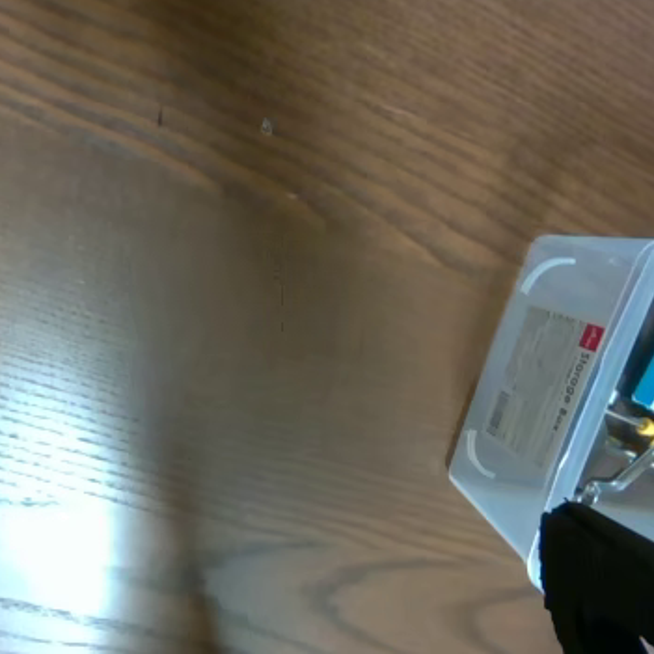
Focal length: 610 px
the container at (x=597, y=287) L-R distance from jaws - right 17cm
the container at (x=597, y=287) forward offset from the gripper tips along the gripper's pointing direction - 20cm
